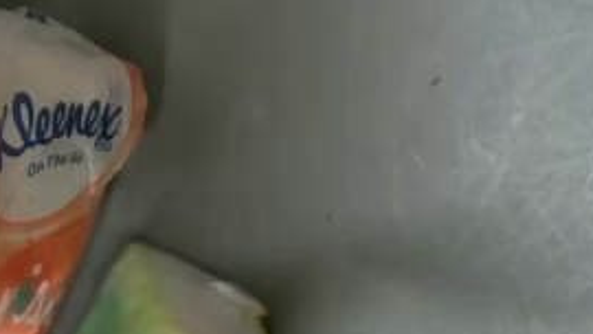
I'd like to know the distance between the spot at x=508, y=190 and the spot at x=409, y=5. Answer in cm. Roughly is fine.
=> About 3 centimeters
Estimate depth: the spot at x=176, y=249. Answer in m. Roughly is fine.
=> About 0.13 meters
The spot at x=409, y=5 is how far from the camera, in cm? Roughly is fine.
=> About 12 centimeters
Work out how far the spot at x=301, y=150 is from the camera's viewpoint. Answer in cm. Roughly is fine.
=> About 13 centimeters
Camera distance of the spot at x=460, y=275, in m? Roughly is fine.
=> About 0.13 meters
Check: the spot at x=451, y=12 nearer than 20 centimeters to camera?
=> Yes
